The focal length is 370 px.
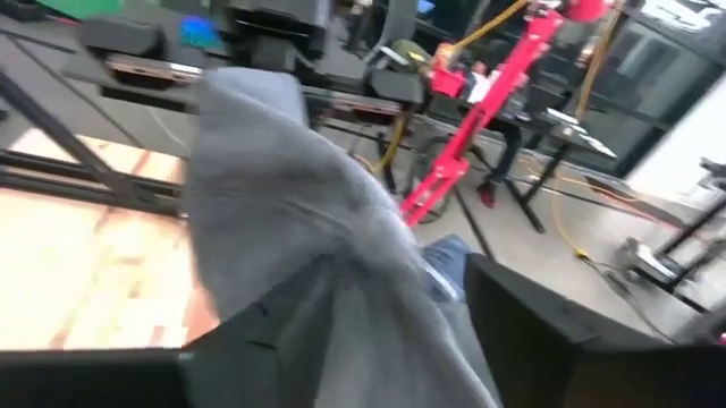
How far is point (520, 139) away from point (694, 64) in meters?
2.98

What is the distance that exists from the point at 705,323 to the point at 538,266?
42.09 inches

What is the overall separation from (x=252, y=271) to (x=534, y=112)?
2.81 metres

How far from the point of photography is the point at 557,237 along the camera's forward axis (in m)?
3.10

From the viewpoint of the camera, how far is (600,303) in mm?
2594

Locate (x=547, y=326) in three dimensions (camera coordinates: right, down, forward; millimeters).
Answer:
(32, 22, 65)

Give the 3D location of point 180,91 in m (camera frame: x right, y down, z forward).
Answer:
(-0.112, -0.067, 0.218)

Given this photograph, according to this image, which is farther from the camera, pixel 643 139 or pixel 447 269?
pixel 643 139

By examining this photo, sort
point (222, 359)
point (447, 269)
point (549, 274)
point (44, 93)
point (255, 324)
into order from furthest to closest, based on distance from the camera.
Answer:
point (549, 274) → point (44, 93) → point (447, 269) → point (255, 324) → point (222, 359)

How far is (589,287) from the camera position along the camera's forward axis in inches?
106.07

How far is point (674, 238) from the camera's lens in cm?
313.6

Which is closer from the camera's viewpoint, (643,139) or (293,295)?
(293,295)

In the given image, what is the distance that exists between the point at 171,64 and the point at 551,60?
12.955ft

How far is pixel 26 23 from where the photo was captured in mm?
2586

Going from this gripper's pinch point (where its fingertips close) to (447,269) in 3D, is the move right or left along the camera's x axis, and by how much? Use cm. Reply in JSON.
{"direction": "right", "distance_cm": 7.1}

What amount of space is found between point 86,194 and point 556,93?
9.239ft

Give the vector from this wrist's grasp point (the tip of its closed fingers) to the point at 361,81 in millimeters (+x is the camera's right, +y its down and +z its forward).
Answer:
(-16, -95, 119)

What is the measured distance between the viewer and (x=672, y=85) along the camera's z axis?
168.78 inches

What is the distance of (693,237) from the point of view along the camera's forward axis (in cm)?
313.1

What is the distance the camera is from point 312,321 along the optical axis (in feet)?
0.26

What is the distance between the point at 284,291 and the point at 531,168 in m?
4.08

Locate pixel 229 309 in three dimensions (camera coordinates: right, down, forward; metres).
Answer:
(-0.046, 0.035, 0.121)

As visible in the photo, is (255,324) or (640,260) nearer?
(255,324)

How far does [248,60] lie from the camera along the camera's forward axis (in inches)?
8.26

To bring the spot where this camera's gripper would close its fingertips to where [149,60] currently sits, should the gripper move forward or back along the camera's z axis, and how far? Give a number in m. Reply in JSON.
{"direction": "forward", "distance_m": 0.081}

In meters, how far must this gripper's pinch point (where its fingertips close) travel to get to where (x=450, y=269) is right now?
0.29

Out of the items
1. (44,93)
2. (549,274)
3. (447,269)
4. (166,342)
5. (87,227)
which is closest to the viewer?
(447,269)
